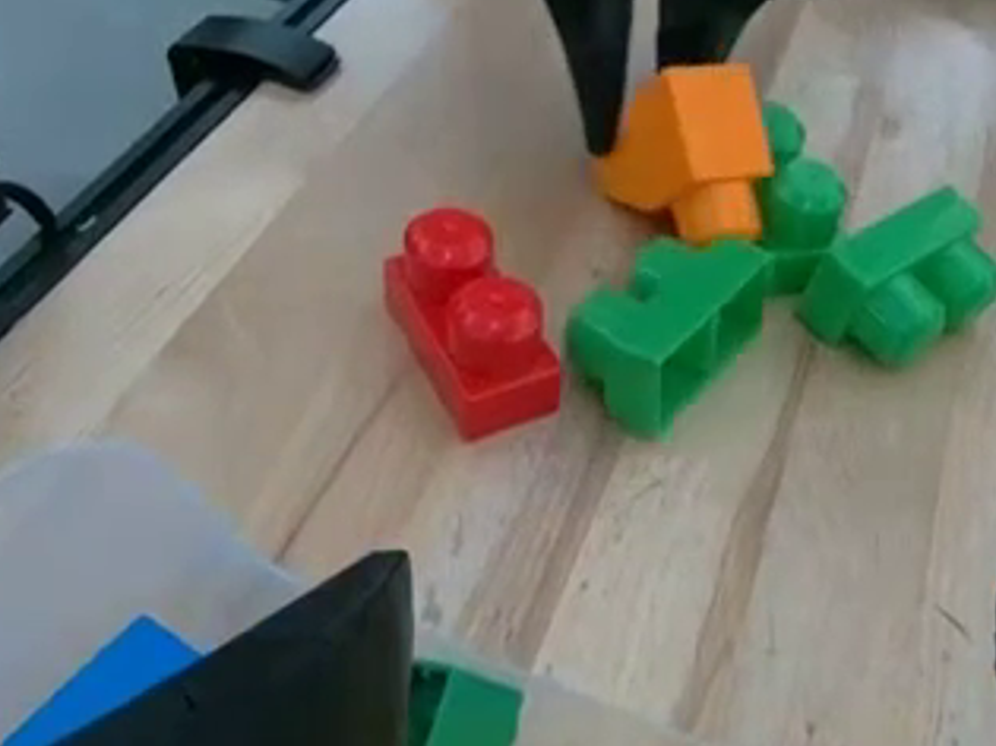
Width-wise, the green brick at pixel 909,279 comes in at 0.041 meters.
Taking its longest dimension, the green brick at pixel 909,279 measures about 0.061 meters.
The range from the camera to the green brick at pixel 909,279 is 0.323 meters.
